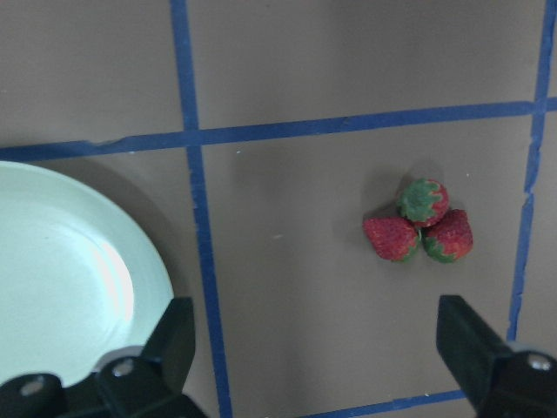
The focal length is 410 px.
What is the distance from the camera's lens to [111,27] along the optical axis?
236mm

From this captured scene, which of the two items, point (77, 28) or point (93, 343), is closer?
point (77, 28)

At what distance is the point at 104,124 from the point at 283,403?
245 millimetres

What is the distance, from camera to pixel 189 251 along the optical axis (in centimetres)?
27.7

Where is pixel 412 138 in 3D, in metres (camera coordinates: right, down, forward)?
(0.087, -0.047, 0.277)

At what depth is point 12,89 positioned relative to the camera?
0.238 m

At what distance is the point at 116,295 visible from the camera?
0.893 ft

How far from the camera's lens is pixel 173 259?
27.7 cm

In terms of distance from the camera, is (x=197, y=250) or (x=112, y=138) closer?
(x=112, y=138)

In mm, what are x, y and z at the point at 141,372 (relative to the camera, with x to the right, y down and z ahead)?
(-35, 40, 99)

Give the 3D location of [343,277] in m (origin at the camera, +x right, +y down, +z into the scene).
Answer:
(0.042, 0.051, 0.299)

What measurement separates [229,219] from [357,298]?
114mm

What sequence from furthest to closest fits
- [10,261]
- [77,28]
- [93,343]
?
1. [93,343]
2. [10,261]
3. [77,28]

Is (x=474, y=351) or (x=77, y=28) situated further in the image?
(x=77, y=28)

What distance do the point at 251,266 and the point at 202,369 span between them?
9.0cm

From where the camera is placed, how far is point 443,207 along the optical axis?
0.864 ft

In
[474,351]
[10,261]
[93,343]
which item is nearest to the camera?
[474,351]

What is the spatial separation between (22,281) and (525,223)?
0.356 metres

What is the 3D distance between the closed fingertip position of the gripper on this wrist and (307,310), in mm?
148

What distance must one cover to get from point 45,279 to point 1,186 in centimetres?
6.5

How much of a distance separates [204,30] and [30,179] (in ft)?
0.442

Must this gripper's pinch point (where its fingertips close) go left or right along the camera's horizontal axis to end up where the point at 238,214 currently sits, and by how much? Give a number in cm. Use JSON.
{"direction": "left", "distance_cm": 4.4}

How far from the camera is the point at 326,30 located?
0.251 m

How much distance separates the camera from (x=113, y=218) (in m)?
0.249

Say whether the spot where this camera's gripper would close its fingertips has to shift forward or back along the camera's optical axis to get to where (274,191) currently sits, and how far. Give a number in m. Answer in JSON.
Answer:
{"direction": "forward", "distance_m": 0.115}

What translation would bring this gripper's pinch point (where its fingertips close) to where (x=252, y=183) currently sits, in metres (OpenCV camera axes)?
(-0.033, -0.055, 0.112)

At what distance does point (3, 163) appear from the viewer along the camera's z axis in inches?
8.89
